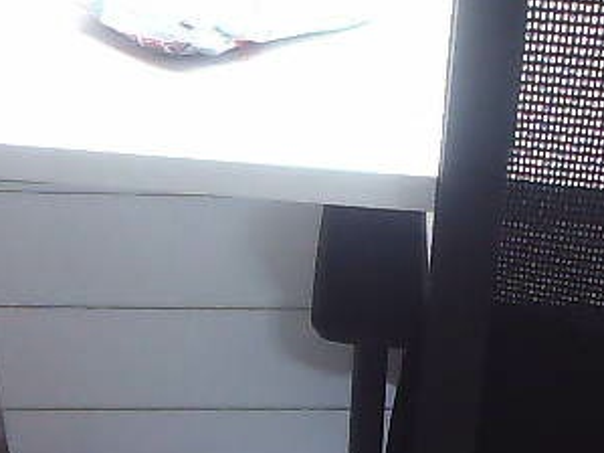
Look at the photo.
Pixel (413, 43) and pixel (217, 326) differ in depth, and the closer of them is pixel (413, 43).
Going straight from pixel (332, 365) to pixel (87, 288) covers 26.1 centimeters.
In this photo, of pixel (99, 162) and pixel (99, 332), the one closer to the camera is pixel (99, 162).
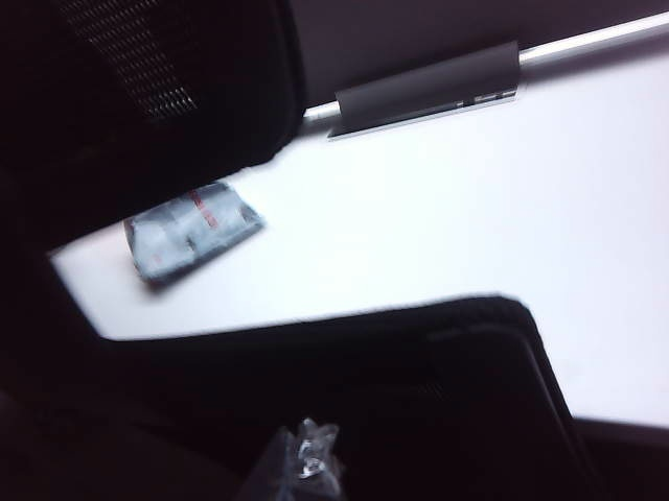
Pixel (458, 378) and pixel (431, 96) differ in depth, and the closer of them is pixel (458, 378).
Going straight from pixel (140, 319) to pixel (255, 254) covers 20.4 centimeters.
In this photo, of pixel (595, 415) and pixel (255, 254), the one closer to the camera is pixel (595, 415).
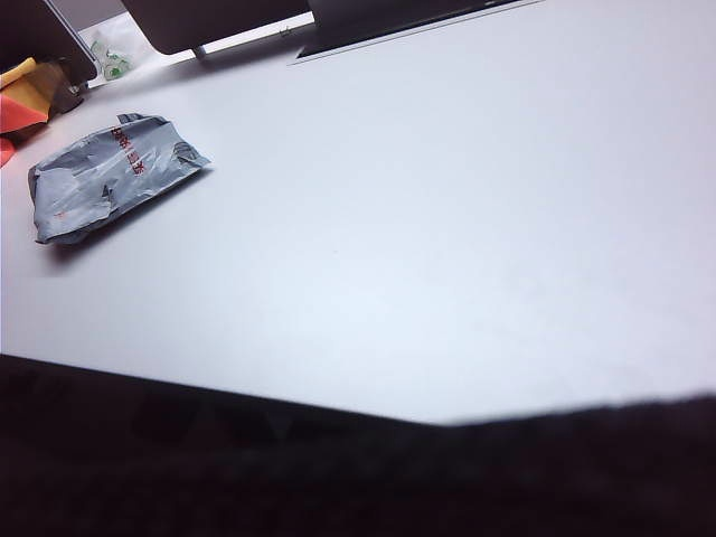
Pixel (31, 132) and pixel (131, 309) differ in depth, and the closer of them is pixel (131, 309).
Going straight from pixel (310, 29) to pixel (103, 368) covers 74.1 centimeters.
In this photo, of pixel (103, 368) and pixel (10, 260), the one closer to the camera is pixel (103, 368).
